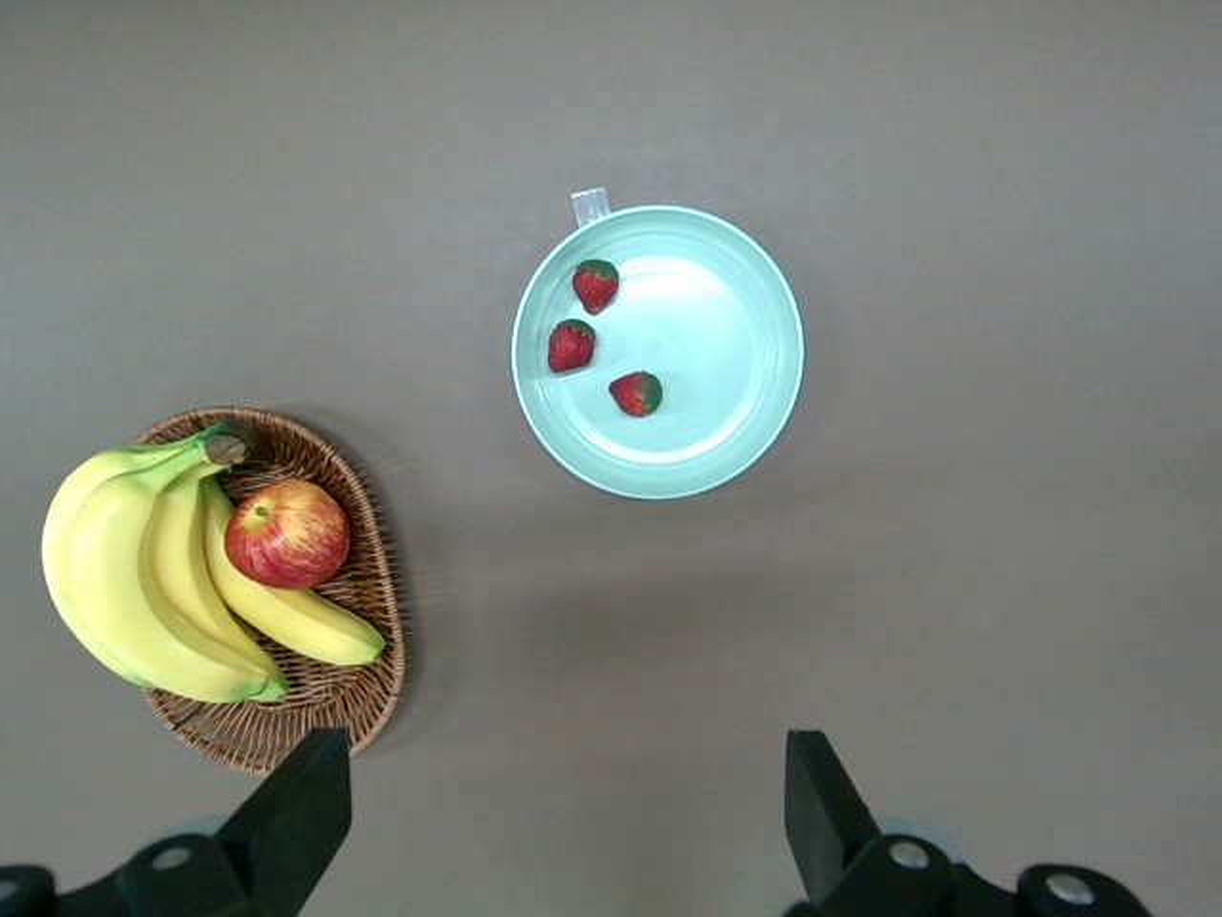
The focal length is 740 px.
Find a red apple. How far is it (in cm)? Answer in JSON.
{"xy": [291, 533], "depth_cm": 48.4}
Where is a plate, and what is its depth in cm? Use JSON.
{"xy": [701, 314], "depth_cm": 51.6}
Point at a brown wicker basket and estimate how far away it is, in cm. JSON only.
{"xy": [249, 736], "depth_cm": 56.1}
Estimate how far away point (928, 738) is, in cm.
56.4
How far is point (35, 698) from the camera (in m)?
0.585
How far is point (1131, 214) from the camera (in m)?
0.500
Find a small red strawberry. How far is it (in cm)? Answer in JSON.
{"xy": [596, 277], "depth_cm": 49.7}
